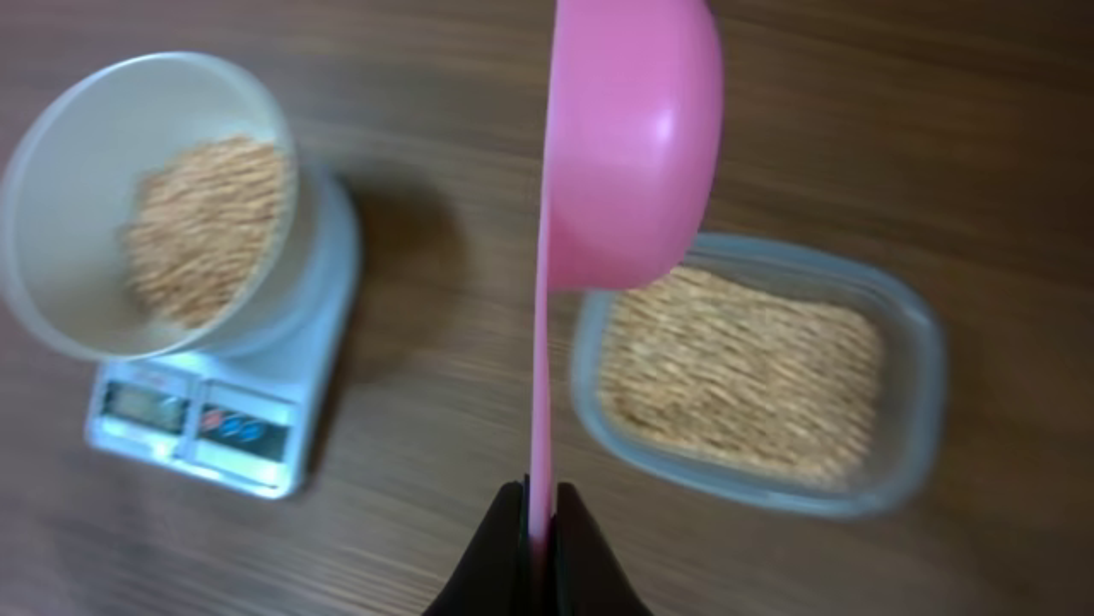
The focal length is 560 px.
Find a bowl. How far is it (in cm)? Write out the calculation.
Location: (164, 101)
Opposite edges: (126, 62), (173, 349)
Span in pixels = sqrt((173 - 126)^2 + (349 - 62)^2) = 291 px
Real span ≈ 16.2 cm
Depth = focal length * real span / span in pixels = 560 * 16.2 / 291 = 31.2 cm
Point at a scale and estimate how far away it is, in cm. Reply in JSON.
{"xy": [207, 411], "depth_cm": 35.2}
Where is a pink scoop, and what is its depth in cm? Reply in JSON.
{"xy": [636, 57], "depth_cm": 10.6}
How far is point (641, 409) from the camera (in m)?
0.283
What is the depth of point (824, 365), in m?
0.289
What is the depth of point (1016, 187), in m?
0.327
